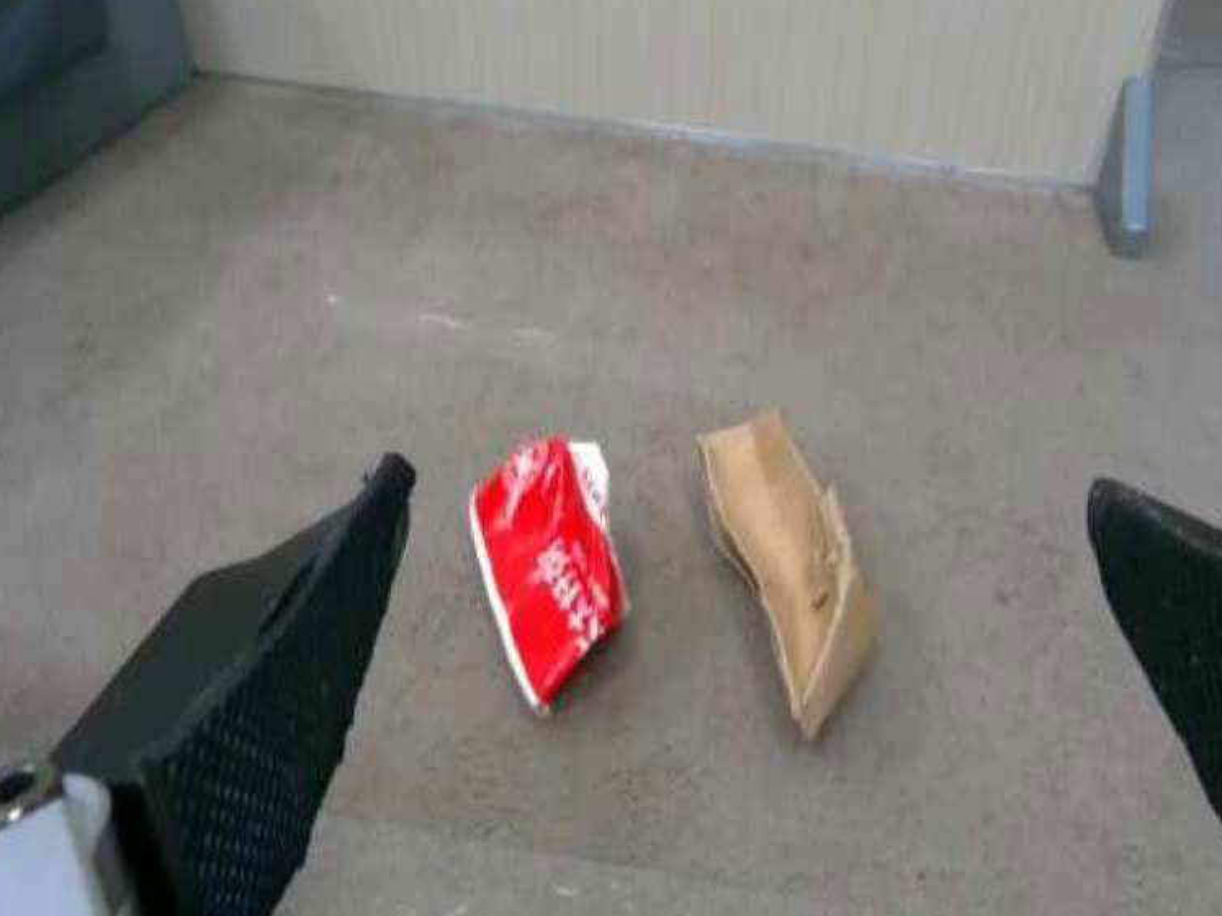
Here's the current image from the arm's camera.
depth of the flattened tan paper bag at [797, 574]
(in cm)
52.2 centimeters
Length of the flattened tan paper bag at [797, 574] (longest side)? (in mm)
186 millimeters
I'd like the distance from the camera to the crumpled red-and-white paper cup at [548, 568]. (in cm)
51.5 centimeters
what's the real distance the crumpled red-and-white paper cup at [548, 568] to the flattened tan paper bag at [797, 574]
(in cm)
16.0 centimeters
